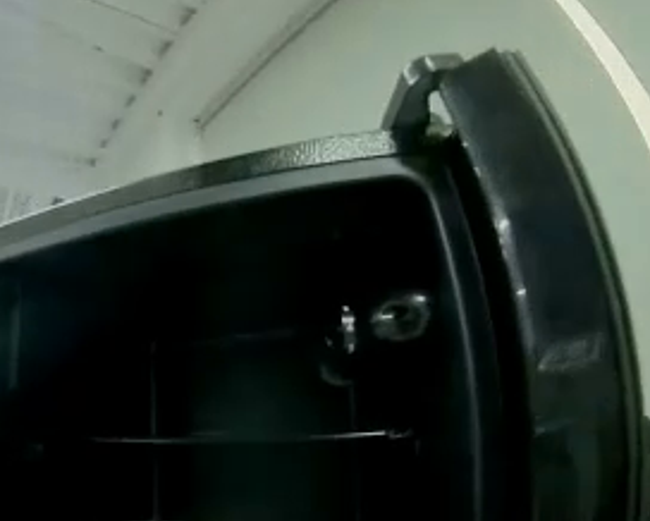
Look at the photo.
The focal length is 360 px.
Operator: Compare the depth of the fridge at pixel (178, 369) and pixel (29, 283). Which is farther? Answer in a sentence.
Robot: Of the fridge at pixel (178, 369) and pixel (29, 283), the one farther from the camera is the fridge at pixel (178, 369).
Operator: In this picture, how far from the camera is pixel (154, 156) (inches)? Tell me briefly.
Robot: The z-distance from the camera to pixel (154, 156) is 79.3 in.
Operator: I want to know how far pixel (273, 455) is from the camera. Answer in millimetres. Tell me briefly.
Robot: The camera is separated from pixel (273, 455) by 433 mm.
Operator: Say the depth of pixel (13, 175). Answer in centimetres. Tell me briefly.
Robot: Along the camera's viewing axis, pixel (13, 175) is 198.8 cm out.
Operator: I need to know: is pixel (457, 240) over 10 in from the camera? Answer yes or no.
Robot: No
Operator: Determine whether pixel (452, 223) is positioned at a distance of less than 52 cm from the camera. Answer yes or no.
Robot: Yes
